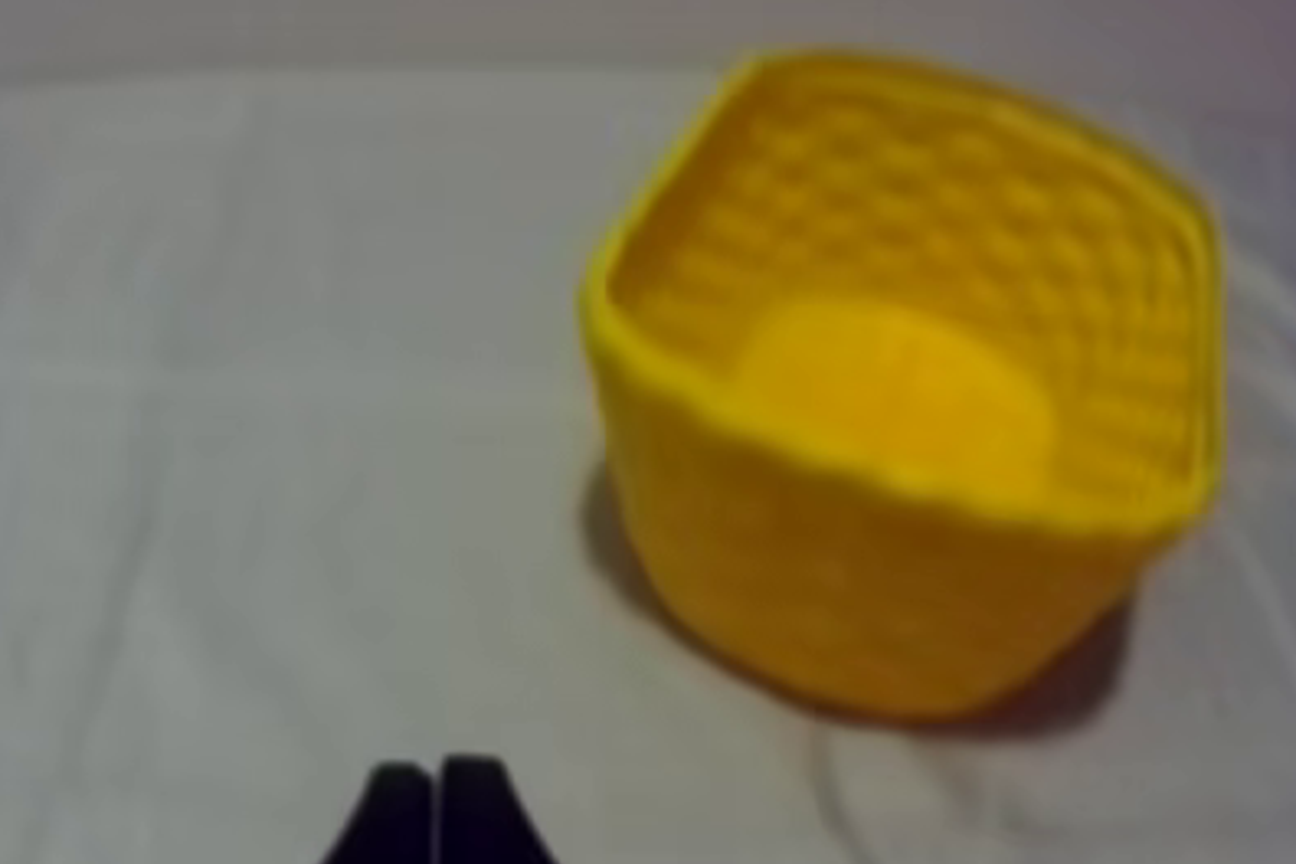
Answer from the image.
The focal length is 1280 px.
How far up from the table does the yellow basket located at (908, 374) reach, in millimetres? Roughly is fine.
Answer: 104 mm.
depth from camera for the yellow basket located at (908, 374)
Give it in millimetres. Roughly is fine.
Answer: 457 mm.
